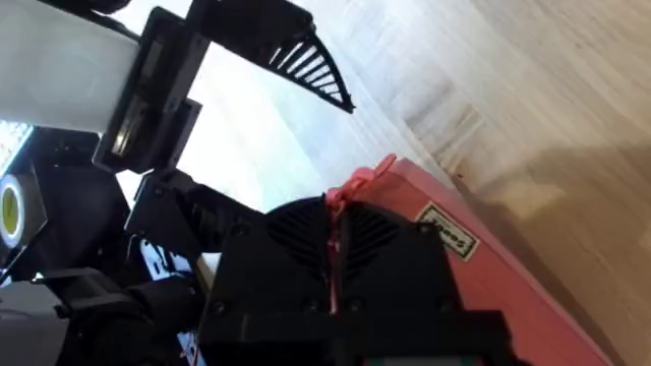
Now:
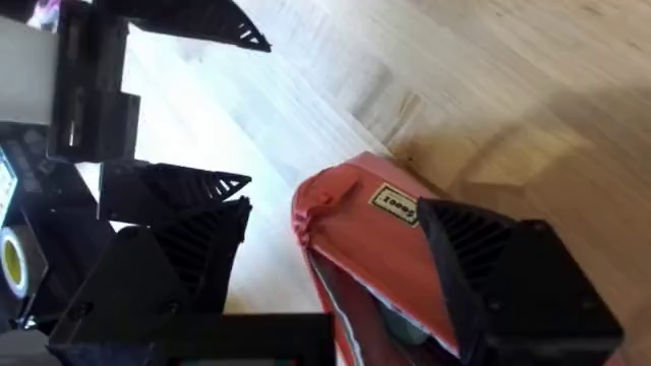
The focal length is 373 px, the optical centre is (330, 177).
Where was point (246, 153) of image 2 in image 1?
[283, 141]
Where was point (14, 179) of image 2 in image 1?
[29, 129]
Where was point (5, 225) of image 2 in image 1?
[8, 172]
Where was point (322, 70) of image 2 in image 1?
[380, 71]
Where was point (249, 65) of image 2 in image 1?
hidden
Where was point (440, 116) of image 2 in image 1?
[498, 136]
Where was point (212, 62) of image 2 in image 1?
hidden
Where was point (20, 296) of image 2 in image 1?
[11, 246]
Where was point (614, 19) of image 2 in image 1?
out of view
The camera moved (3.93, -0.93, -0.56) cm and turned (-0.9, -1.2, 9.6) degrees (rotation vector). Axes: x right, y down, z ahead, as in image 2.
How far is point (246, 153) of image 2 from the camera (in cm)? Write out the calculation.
In image 1: (283, 141)
Lens distortion: small
Corrected for the turn = (283, 141) rotated by (0.9, 1.2, -9.6) degrees = (285, 143)
Parallax in x = 285 - 246 = 39 px
Pixels from centre = 285 - 330 = -45 px
Depth = (focal length * move right - pixels from centre * move ahead) / parallax = (373 * 3.93 - (-45) * (-0.56)) / 39 = (1465.89 - 25.2) / 39 = 1440.69 / 39 = 36.9 cm
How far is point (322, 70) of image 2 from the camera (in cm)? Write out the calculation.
In image 1: (380, 71)
Lens distortion: small
Corrected for the turn = (380, 71) rotated by (0.9, 1.2, -9.6) degrees = (369, 57)
Parallax in x = 369 - 322 = 47 px
Pixels from centre = 369 - 330 = 39 px
Depth = (focal length * move right - pixels from centre * move ahead) / parallax = (373 * 3.93 - 39 * (-0.56)) / 47 = (1465.89 - (-21.84)) / 47 = 1487.73 / 47 = 31.7 cm
